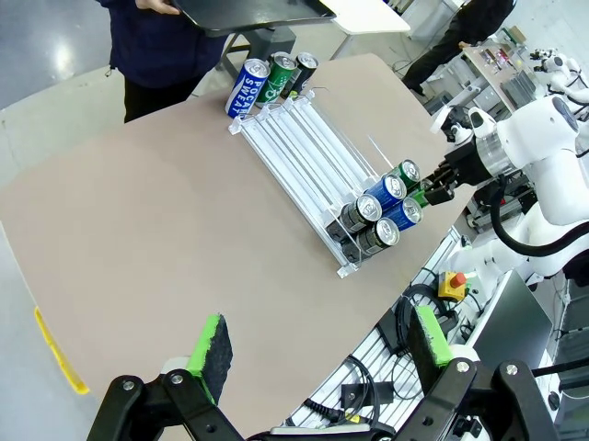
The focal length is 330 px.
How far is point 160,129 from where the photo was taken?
587mm

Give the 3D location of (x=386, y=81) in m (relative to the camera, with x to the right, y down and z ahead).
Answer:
(0.308, -0.477, 1.009)

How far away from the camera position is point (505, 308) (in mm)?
978

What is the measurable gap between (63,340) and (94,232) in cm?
17.8

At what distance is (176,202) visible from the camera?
0.551 meters

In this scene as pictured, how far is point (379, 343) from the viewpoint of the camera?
2.613ft

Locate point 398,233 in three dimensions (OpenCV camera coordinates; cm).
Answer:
(18.6, 1.6, 57.6)

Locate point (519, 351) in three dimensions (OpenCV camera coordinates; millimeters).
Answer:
(808, 455, 941)

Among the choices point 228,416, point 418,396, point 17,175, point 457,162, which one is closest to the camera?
point 228,416

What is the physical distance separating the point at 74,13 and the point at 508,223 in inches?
136.97

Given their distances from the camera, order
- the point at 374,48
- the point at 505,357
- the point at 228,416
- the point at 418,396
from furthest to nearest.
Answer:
the point at 374,48, the point at 505,357, the point at 418,396, the point at 228,416

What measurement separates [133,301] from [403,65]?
10.902 ft

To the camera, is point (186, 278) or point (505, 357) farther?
point (505, 357)

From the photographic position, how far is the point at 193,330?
1.599 ft

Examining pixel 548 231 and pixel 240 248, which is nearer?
pixel 240 248

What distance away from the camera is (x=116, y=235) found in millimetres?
485

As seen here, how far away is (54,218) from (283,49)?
1598mm

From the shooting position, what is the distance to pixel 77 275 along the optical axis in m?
0.435

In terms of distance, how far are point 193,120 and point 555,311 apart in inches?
145.72

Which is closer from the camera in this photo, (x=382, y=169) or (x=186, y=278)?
(x=186, y=278)

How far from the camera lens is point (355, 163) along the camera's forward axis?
2.530ft

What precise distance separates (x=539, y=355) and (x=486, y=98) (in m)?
2.593

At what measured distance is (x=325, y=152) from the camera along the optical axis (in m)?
0.740
